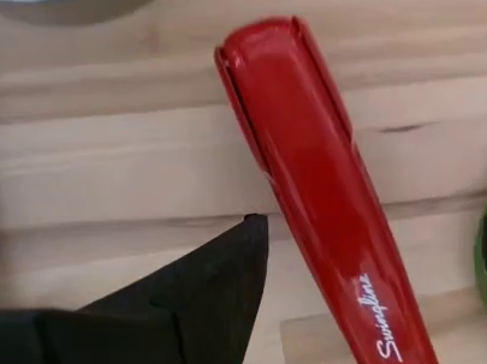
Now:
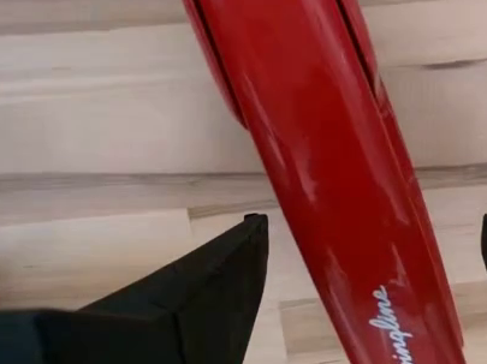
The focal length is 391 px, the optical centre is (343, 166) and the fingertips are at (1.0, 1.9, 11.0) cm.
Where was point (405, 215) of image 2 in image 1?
[378, 229]
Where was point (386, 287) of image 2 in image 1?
[368, 274]
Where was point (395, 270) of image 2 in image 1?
[373, 262]
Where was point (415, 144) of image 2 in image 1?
[380, 185]
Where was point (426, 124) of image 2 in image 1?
[387, 171]
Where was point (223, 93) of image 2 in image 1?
[252, 150]
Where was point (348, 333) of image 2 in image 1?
[345, 312]
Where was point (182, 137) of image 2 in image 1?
[200, 189]
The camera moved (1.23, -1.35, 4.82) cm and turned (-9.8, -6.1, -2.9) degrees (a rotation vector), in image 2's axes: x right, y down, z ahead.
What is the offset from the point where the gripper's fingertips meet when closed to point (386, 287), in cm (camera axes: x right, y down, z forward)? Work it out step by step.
Match in image 1: (368, 274)
Lens distortion: small
With the camera's turn undone = (368, 274) rotated by (9.8, 6.1, 2.9) degrees = (405, 208)
Parallax in y = 208 - 287 = -79 px
Pixels from centre = 208 - 166 = 42 px
Depth = (focal length × move down - pixels from centre × move ahead) / parallax = (391 × (-1.35) - 42 × 4.82) / (-79) = (-527.85 - 202.44) / (-79) = -730.29 / (-79) = 9.2 cm
Right of the camera = (x - centre x) × depth / focal length = (386 - 343) × 9.2 / 391 = 1.0 cm
Down from the camera = (y - centre y) × depth / focal length = (287 - 166) × 9.2 / 391 = 2.8 cm
Offset = (right, down, depth) - fingertips = (1.0, 2.8, 9.2) - (1.0, 1.9, 11.0) = (0.0, 0.9, -1.8) cm
Between the fingers? yes
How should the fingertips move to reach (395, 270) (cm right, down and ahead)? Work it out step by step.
Match in image 1: (373, 262)
Lens distortion: small
With the camera's turn undone = (373, 262) rotated by (9.8, 6.1, 2.9) degrees = (411, 196)
Parallax in y = 196 - 270 = -74 px
Pixels from centre = 196 - 166 = 30 px
Depth = (focal length × move down - pixels from centre × move ahead) / parallax = (391 × (-1.35) - 30 × 4.82) / (-74) = (-527.85 - 144.6) / (-74) = -672.45 / (-74) = 9.1 cm
Right of the camera = (x - centre x) × depth / focal length = (395 - 343) × 9.1 / 391 = 1.2 cm
Down from the camera = (y - centre y) × depth / focal length = (270 - 166) × 9.1 / 391 = 2.4 cm
Offset = (right, down, depth) - fingertips = (1.2, 2.4, 9.1) - (1.0, 1.9, 11.0) = (0.2, 0.5, -1.9) cm
Between the fingers? yes
